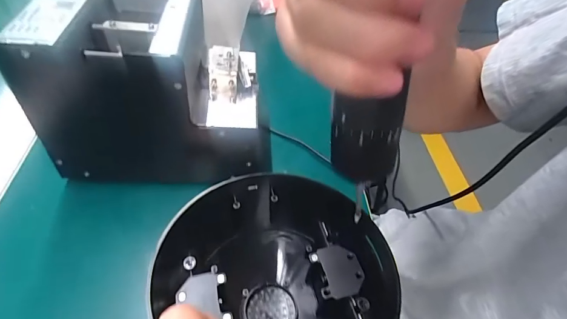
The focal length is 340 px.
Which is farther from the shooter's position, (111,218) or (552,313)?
(111,218)

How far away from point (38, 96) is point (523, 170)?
1.911ft

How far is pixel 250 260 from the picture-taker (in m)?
0.25

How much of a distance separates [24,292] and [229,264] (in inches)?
6.60

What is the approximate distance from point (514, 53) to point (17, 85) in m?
0.38

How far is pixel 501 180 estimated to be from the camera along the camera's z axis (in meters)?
0.52

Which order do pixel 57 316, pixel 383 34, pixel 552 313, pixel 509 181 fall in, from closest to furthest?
pixel 383 34 < pixel 552 313 < pixel 57 316 < pixel 509 181

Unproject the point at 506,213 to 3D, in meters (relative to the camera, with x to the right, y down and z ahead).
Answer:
(0.181, 0.044, 0.275)

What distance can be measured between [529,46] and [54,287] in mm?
424

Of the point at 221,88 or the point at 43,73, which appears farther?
the point at 221,88

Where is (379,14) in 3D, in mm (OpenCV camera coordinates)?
(34, -51, 119)

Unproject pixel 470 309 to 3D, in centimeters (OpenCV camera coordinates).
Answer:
(18.2, 14.6, 32.9)

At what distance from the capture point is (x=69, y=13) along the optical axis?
0.26 meters

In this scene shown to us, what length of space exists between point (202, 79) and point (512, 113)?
28.0 centimetres

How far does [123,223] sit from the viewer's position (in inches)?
12.21

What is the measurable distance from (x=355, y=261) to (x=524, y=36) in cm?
23.5

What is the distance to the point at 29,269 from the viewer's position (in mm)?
272

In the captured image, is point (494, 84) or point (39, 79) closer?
point (39, 79)

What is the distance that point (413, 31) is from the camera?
0.403ft

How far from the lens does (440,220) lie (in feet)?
1.44

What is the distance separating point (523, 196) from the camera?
258 mm

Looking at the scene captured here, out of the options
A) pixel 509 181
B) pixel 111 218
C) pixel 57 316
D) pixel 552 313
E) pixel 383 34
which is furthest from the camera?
pixel 509 181

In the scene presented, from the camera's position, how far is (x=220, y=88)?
0.31 meters
